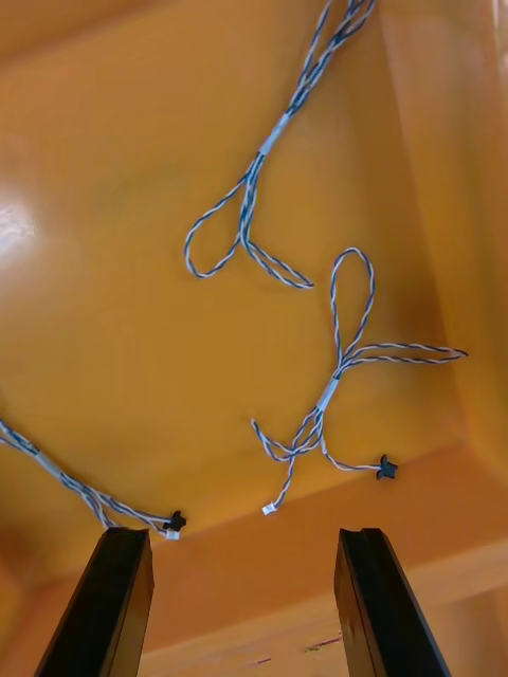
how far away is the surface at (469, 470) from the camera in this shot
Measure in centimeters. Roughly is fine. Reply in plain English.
In camera coordinates, the surface at (469, 470) has a depth of 24 cm.
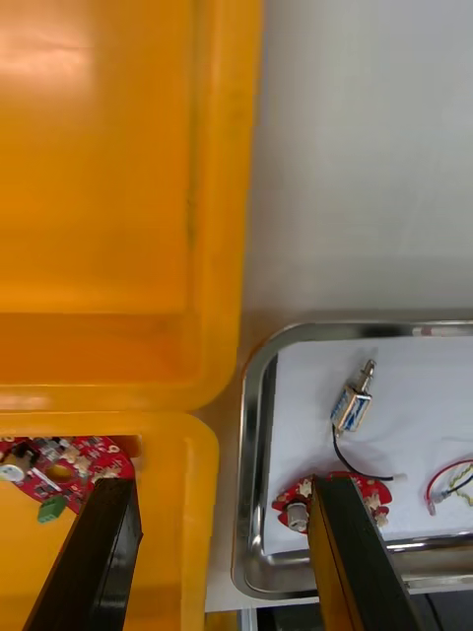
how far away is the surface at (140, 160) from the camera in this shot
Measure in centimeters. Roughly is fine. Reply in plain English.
In camera coordinates, the surface at (140, 160) has a depth of 20 cm.
